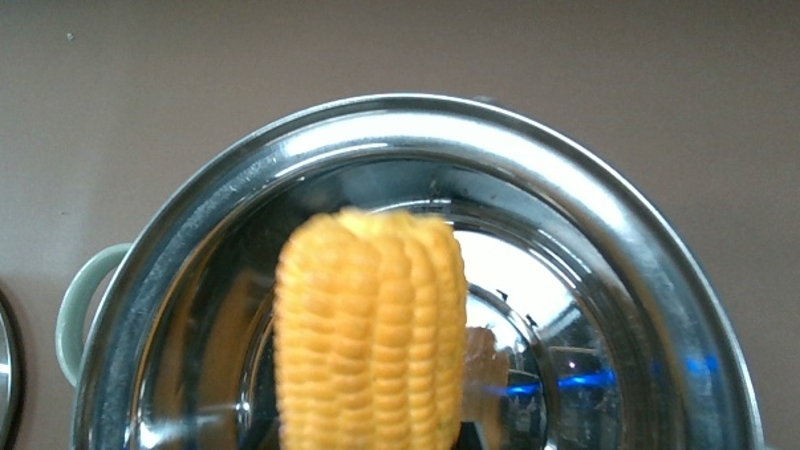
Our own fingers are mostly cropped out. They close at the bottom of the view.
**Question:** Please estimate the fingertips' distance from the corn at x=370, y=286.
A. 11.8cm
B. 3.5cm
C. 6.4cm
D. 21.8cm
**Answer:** C

